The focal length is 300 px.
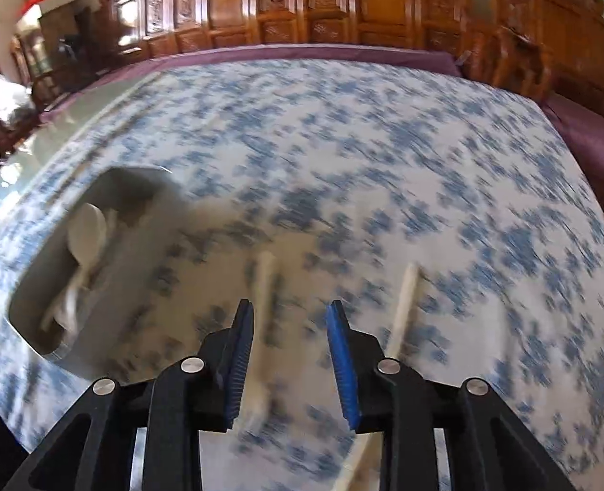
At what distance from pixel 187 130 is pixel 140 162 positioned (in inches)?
3.63

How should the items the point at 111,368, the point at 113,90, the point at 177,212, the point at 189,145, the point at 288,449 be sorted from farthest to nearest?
the point at 113,90 → the point at 189,145 → the point at 177,212 → the point at 111,368 → the point at 288,449

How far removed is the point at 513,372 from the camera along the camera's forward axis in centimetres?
17.3

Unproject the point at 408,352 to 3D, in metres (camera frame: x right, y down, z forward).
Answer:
(0.078, 0.079, 0.198)

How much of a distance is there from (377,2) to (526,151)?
0.984 m

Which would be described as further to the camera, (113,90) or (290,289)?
(113,90)

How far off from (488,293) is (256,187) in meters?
0.255

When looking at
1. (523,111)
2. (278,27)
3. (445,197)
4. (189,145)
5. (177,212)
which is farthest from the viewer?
(278,27)

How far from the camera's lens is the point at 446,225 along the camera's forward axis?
0.873 ft

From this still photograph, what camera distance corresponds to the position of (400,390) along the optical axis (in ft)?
0.217

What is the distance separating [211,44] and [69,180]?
1189mm

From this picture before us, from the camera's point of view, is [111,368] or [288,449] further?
[111,368]

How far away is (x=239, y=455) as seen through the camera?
16.0 centimetres

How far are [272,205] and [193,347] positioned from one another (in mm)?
158

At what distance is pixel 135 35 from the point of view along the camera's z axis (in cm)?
120.5

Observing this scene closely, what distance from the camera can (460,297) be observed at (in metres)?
0.219

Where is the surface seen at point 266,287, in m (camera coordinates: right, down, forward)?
(-0.029, 0.034, 0.239)

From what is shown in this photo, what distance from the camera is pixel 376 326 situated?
21.3cm

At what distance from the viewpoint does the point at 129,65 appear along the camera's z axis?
4.300 feet

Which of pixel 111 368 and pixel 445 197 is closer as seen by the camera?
pixel 111 368

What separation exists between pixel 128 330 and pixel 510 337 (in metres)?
0.322

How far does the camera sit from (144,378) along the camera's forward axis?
0.194 metres

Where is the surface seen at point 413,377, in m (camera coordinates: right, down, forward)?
(0.031, 0.036, 0.072)
